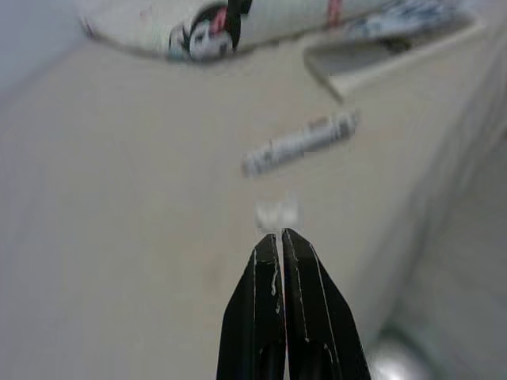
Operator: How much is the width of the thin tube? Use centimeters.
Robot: Approx. 2.7 cm.
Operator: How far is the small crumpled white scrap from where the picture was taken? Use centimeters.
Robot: Approx. 33.7 cm.
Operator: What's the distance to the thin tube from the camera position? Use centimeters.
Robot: Approx. 37.0 cm.
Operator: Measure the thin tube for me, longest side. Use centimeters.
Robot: Approx. 14.8 cm.
